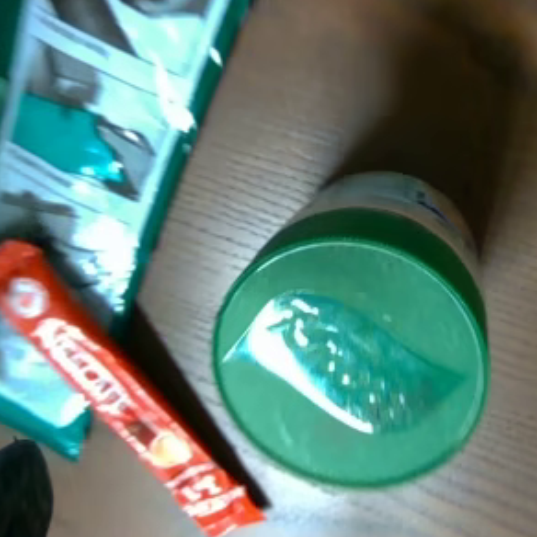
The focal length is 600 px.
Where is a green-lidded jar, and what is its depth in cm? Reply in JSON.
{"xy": [350, 333], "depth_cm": 13.6}
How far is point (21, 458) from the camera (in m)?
0.088
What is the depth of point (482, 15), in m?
0.185
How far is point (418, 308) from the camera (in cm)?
13.2
